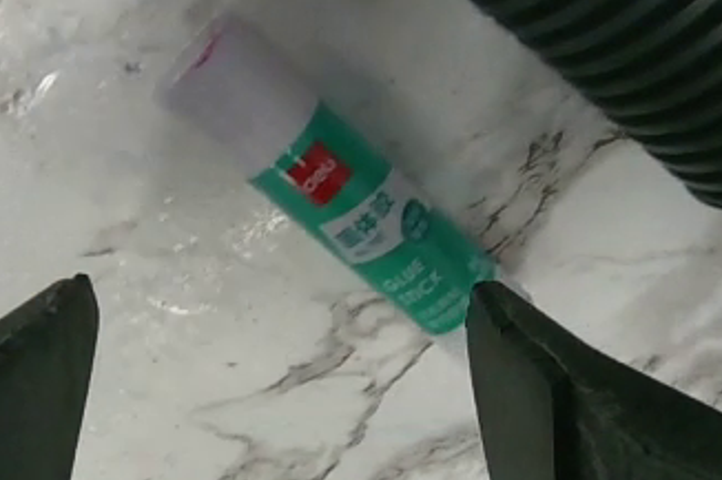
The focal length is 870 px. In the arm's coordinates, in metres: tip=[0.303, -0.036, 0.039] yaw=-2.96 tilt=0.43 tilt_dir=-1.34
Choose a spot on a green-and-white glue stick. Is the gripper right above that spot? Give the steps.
Green-and-white glue stick: pixel (351, 209)
Spot straight below the gripper: (286, 231)
Error right in the picture ≈ 0.013 m
Error up in the picture ≈ 0.013 m
Picture right, in the arm's axes = (cos(yaw), sin(yaw)) = (cos(-2.96), sin(-2.96)) = (-0.984, -0.181)
Picture up, in the arm's axes = (-sin(yaw), cos(yaw)) = (0.181, -0.984)
Move = error right × picture right + error up × picture up = 0.013 × (-0.984, -0.181) + 0.013 × (0.181, -0.984) = (-0.010, -0.015) m
Target = tip + move = (0.303, -0.036) + (-0.010, -0.015) = (0.293, -0.051) m
Distance to move = √((-0.010)² + (-0.015)²) = 0.018 m
Lined up (within 0.02 m)? 0.018 < 0.02, so yes
